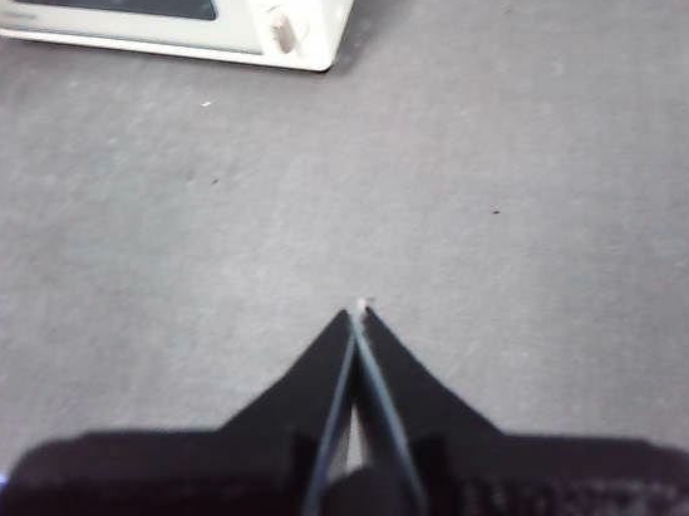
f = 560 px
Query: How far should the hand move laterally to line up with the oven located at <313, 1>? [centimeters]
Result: left: 3.7 centimeters
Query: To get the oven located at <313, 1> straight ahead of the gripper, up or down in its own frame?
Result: up
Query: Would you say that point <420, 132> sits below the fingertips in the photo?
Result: no
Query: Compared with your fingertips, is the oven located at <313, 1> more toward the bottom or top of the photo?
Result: top
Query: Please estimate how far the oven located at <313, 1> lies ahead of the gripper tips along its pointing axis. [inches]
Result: 14.9 inches
